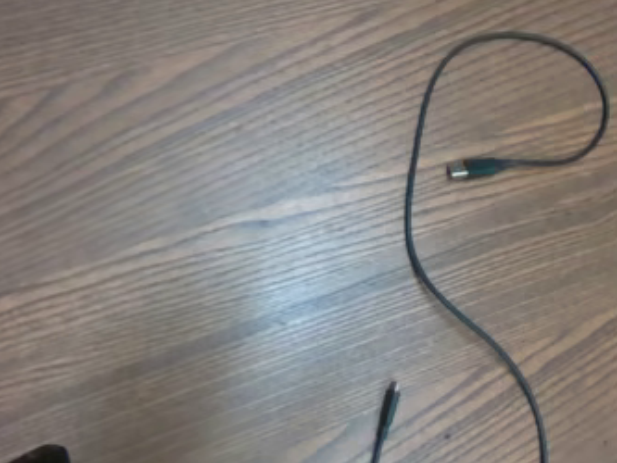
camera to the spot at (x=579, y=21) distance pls Roughly 49.1 cm
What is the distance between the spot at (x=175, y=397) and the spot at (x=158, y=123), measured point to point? Roughly 18.8 cm
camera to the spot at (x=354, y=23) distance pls Roughly 46.6 cm
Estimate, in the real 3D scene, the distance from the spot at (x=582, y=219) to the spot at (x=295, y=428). Roughly 27.6 cm
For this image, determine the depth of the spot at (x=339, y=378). Roughly 42.1 cm
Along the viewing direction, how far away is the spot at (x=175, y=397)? Roughly 40.7 cm
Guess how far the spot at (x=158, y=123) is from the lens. Roughly 43.6 cm
